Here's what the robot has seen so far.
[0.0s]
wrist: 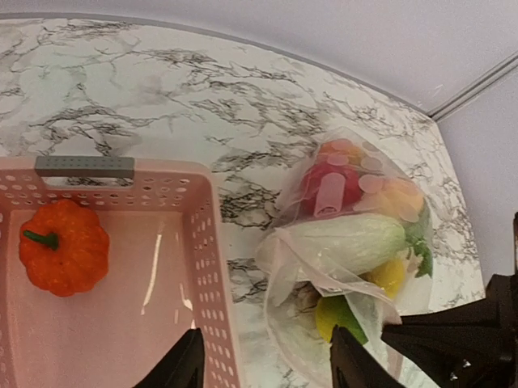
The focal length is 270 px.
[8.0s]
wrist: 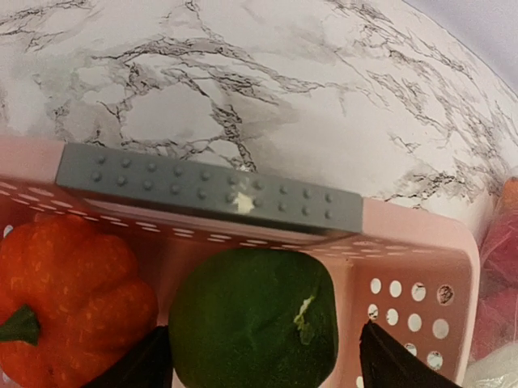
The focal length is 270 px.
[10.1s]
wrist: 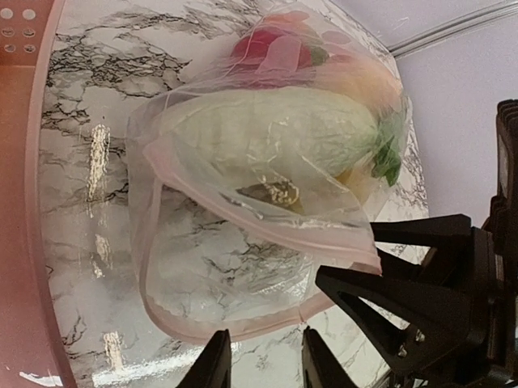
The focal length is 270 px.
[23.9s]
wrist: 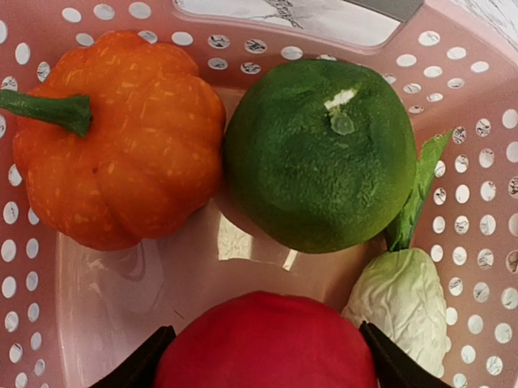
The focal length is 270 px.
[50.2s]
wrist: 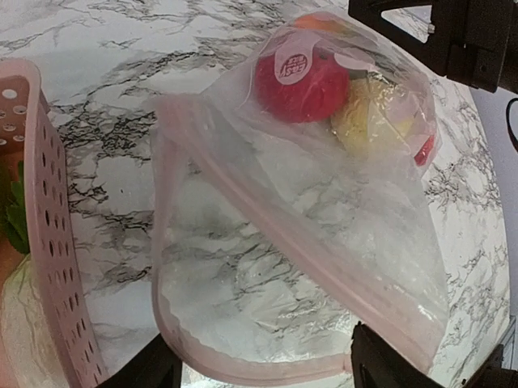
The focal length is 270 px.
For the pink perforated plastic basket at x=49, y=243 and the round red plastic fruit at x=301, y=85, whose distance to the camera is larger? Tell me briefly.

The round red plastic fruit, by depth.

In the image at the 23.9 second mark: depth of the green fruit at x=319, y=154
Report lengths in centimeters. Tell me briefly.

Roughly 7.8 cm from the viewpoint.

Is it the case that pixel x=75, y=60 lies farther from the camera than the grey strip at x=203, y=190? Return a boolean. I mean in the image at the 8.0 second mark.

true

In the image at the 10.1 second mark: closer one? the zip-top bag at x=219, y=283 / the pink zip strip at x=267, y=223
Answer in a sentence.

The pink zip strip is nearer.

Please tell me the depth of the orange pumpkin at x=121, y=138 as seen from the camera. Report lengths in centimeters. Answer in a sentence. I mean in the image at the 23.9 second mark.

It's about 6.7 cm away.

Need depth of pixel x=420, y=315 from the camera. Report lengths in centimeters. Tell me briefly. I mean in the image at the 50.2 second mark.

Estimated at 26.4 cm.

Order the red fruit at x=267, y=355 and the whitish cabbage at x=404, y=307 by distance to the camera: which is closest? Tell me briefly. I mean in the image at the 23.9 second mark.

The red fruit.

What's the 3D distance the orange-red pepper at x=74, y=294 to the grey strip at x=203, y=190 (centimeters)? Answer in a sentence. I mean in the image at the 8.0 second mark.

It comes to 5.9 cm.

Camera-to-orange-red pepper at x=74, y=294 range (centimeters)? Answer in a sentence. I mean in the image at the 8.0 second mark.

It's 7.1 cm away.

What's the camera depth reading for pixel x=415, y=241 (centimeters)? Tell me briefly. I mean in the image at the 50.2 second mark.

Maybe 27.9 cm.

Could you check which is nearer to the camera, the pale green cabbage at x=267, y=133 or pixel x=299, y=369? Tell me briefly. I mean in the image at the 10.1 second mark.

The pale green cabbage at x=267, y=133, it seems.

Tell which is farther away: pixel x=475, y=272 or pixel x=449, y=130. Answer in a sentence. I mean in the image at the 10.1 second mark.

Pixel x=449, y=130 is further.

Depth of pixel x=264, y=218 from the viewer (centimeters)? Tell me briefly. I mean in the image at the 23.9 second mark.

Around 8.7 cm.

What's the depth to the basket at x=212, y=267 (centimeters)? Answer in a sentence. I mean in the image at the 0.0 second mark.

I'd estimate 20.4 cm.

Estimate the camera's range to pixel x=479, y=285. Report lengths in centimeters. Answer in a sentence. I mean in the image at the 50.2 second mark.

That's 34.2 cm.

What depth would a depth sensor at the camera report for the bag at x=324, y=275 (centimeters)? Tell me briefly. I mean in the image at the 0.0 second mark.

Maybe 19.3 cm.

